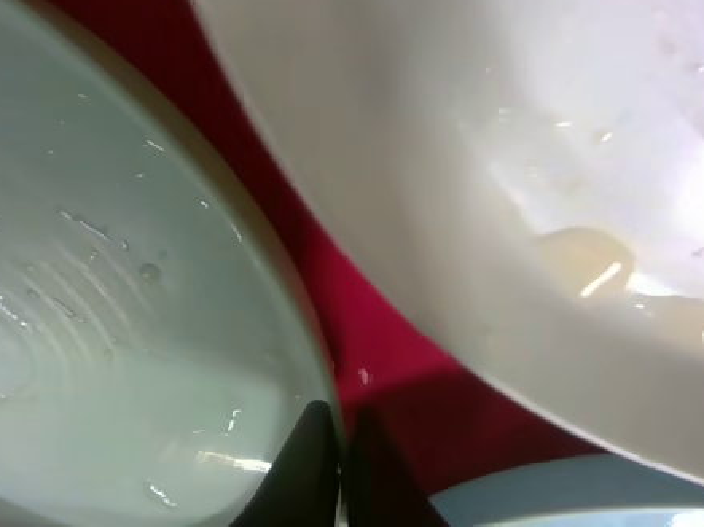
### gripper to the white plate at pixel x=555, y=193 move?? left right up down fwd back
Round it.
3 cm right, then 5 cm up, then 0 cm back

